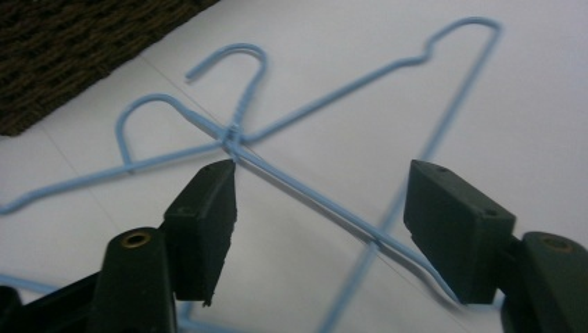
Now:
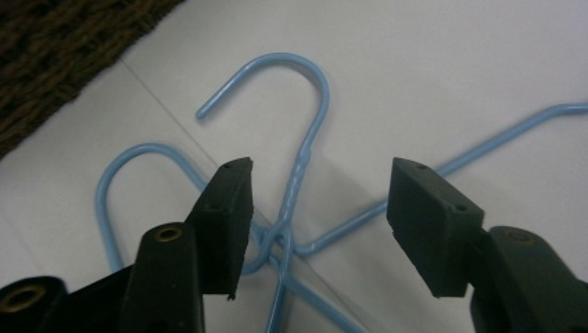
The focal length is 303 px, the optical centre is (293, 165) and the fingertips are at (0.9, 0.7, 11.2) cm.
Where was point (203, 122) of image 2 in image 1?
[189, 82]
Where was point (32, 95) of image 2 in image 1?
[84, 66]
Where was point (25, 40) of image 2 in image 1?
[87, 32]
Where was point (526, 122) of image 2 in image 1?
[384, 69]
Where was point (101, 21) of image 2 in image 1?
[132, 27]
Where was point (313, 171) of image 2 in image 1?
[256, 101]
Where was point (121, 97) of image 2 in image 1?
[137, 74]
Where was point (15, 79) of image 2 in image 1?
[77, 55]
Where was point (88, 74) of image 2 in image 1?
[118, 60]
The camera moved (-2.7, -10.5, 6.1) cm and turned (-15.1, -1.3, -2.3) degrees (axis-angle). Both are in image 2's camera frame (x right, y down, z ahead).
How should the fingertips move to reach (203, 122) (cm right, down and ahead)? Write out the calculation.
In image 1: (189, 82)
Lens distortion: small
Corrected for the turn = (189, 82) rotated by (15.1, 1.3, 2.3) degrees = (190, -16)
Parallax in y = -16 - 122 = -138 px
Pixels from centre = -16 - 165 = -181 px
Depth = (focal length × move down - pixels from centre × move ahead) / parallax = (303 × (-10.5) - (-181) × 6.1) / (-138) = (-3181.5 - (-1104.1)) / (-138) = -2077.4 / (-138) = 15.1 cm
Right of the camera = (x - centre x) × depth / focal length = (203 - 293) × 15.1 / 303 = -4.5 cm
Down from the camera = (y - centre y) × depth / focal length = (122 - 165) × 15.1 / 303 = -2.1 cm
Offset = (right, down, depth) - fingertips = (-4.5, -2.1, 15.1) - (0.9, 0.7, 11.2) = (-5.4, -2.8, 3.9) cm
If I closed now, would that point be between the fingertips? no
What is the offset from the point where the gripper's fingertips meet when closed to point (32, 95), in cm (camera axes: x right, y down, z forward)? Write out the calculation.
In image 1: (84, 66)
Lens distortion: small
Corrected for the turn = (84, 66) rotated by (15.1, 1.3, 2.3) degrees = (72, -40)
Parallax in y = -40 - 95 = -135 px
Pixels from centre = -40 - 165 = -205 px
Depth = (focal length × move down - pixels from centre × move ahead) / parallax = (303 × (-10.5) - (-205) × 6.1) / (-135) = (-3181.5 - (-1250.5)) / (-135) = -1931 / (-135) = 14.3 cm
Right of the camera ≈ -12.5 cm
Down from the camera ≈ -3.4 cm
Offset = (right, down, depth) - fingertips = (-12.5, -3.4, 14.3) - (0.9, 0.7, 11.2) = (-13.4, -4.1, 3.1) cm
If I closed now, would that point be between the fingertips? no
